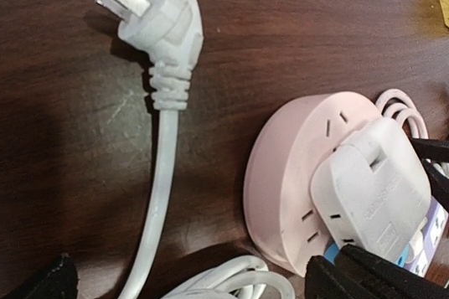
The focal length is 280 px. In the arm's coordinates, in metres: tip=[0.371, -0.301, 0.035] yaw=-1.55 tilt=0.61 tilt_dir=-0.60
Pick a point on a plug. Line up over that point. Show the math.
Plug: at (159, 16)
Spot straight below the gripper: (168, 250)
Offset right in the image ≈ -0.015 m
Offset up in the image ≈ 0.089 m
Image right, in the arm's axes = (cos(yaw), sin(yaw)) = (cos(-1.55), sin(-1.55)) = (0.021, -1.000)
Image up, in the arm's axes = (-sin(yaw), cos(yaw)) = (1.000, 0.021)
Move = offset right × image right + offset up × image up = -0.015 × (0.021, -1.000) + 0.089 × (1.000, 0.021) = (0.089, 0.017) m
Goal = tip + move = (0.371, -0.301) + (0.089, 0.017) = (0.460, -0.284) m
Distance to move = √(0.089² + 0.017²) = 0.091 m
Lined up before the move (within 0.02 m)? 0.091 ≥ 0.02, so no
